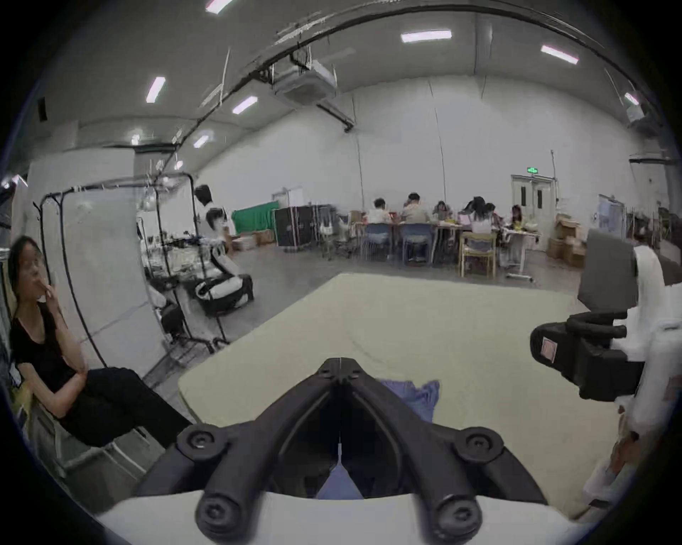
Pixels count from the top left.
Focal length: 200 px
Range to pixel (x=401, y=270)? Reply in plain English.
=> Around 3.33 m.
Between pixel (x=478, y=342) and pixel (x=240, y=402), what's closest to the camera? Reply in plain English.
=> Pixel (x=240, y=402) is closer to the camera.
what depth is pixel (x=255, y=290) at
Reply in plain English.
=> Depth: 2.94 m.
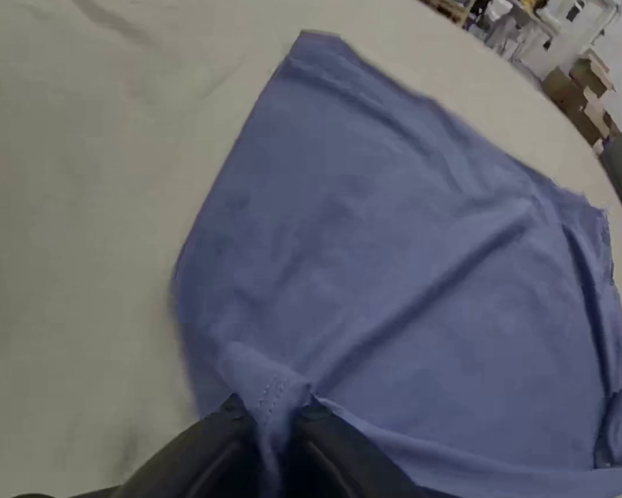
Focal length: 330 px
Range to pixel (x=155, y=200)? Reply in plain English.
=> Around 0.20 m.
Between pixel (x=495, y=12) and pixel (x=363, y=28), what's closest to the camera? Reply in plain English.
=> Pixel (x=363, y=28) is closer to the camera.
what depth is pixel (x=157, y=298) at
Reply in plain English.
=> Depth: 0.18 m.
